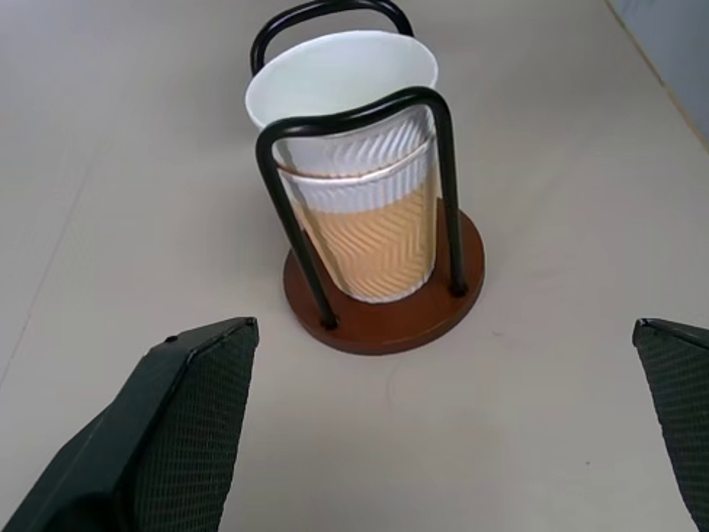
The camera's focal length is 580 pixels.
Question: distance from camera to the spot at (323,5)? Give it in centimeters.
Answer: 23

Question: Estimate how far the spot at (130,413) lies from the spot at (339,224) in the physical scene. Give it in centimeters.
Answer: 16

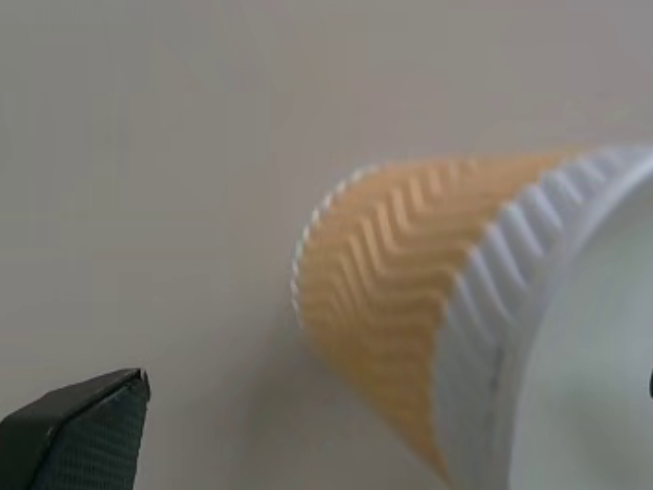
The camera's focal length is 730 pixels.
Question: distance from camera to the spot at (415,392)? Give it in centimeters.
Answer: 11

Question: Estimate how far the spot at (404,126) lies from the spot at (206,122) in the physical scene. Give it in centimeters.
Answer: 5

